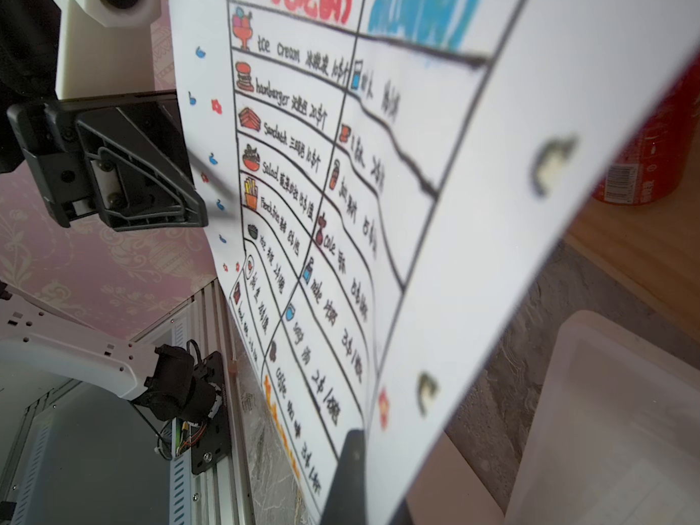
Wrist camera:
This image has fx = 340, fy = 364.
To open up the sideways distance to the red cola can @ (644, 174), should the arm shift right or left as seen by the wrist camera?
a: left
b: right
a
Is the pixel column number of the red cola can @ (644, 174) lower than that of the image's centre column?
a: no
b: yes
a
